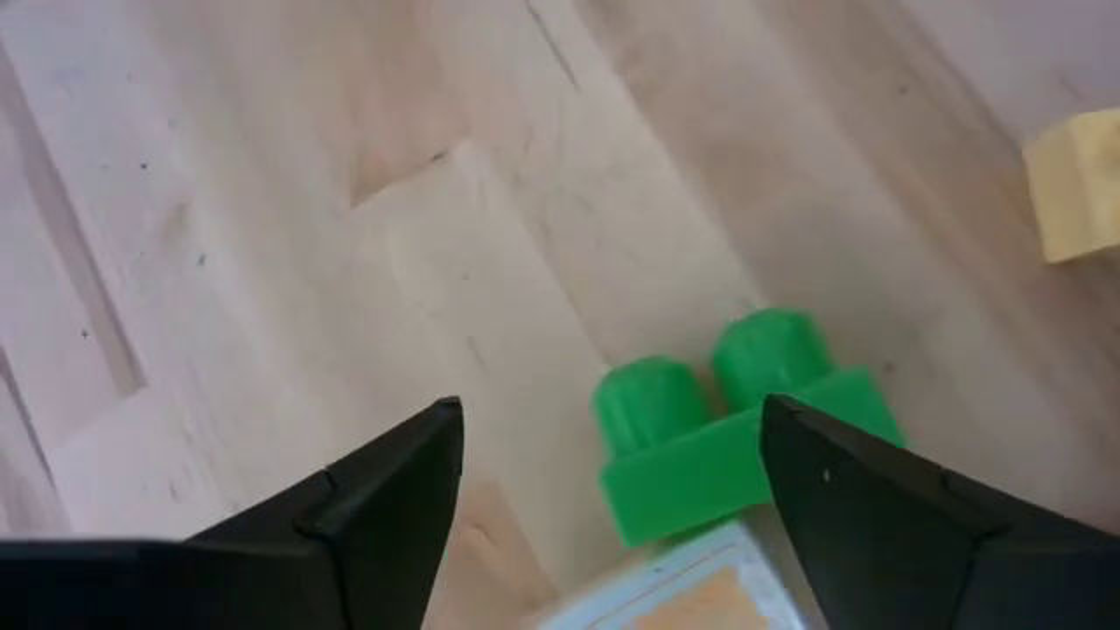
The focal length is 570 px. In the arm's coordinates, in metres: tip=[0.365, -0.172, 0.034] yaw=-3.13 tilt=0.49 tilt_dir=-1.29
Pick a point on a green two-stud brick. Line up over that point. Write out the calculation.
Green two-stud brick: at (735, 429)
Spot straight below the gripper: (623, 414)
Gap right in the picture: about 0.025 m
Gap up in the picture: about -0.003 m
Picture right, in the arm's axes = (cos(yaw), sin(yaw)) = (cos(-3.13), sin(-3.13)) = (-1.000, -0.012)
Picture up, in the arm's axes = (-sin(yaw), cos(yaw)) = (0.012, -1.000)
Move = gap right * picture right + gap up * picture up = 0.025 * (-1.000, -0.012) + (-0.003) * (0.012, -1.000) = (-0.025, 0.003) m
New position = tip + move = (0.365, -0.172) + (-0.025, 0.003) = (0.340, -0.169) m
Distance to move = sqrt((-0.025)^2 + 0.003^2) = 0.025 m
Already lined up (within 0.02 m)? 0.025 >= 0.02, so no
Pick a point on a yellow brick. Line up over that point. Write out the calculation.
Yellow brick: at (1077, 158)
Spot straight below the gripper: (623, 414)
Gap right in the picture: about 0.107 m
Gap up in the picture: about 0.058 m
Picture right, in the arm's axes = (cos(yaw), sin(yaw)) = (cos(-3.13), sin(-3.13)) = (-1.000, -0.012)
Picture up, in the arm's axes = (-sin(yaw), cos(yaw)) = (0.012, -1.000)
Move = gap right * picture right + gap up * picture up = 0.107 * (-1.000, -0.012) + 0.058 * (0.012, -1.000) = (-0.106, -0.059) m
New position = tip + move = (0.365, -0.172) + (-0.106, -0.059) = (0.259, -0.231) m
Distance to move = sqrt((-0.106)^2 + (-0.059)^2) = 0.121 m
Already lined up (within 0.02 m)? 0.121 >= 0.02, so no
